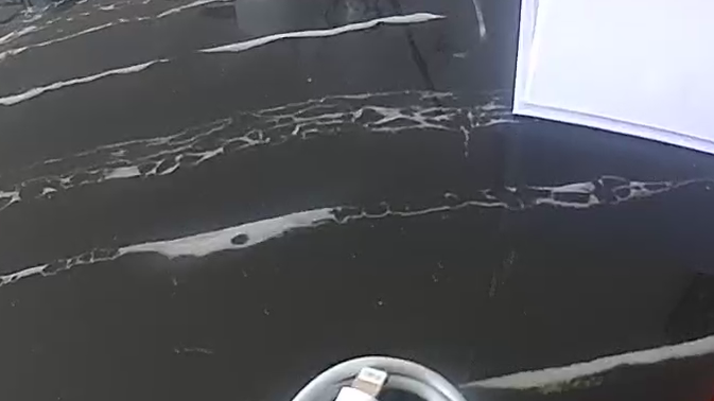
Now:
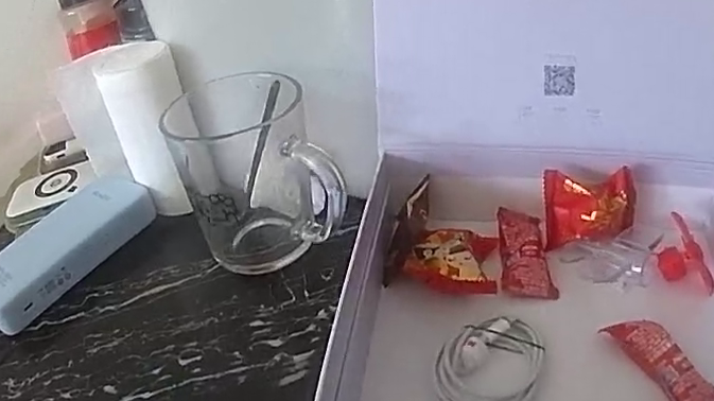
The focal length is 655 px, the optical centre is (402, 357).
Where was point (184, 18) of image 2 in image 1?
out of view
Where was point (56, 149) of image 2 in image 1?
out of view
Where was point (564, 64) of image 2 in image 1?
out of view
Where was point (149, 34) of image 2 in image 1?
out of view
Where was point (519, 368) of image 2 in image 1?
out of view
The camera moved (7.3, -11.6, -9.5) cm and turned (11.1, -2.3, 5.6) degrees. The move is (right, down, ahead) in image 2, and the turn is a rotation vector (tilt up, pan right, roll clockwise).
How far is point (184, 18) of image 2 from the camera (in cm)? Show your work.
Same point in image 1: out of view, so can't triangulate
Estimated depth: about 38.5 cm
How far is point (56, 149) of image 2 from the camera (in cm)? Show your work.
Same point in image 1: out of view, so can't triangulate
Estimated depth: about 52.2 cm
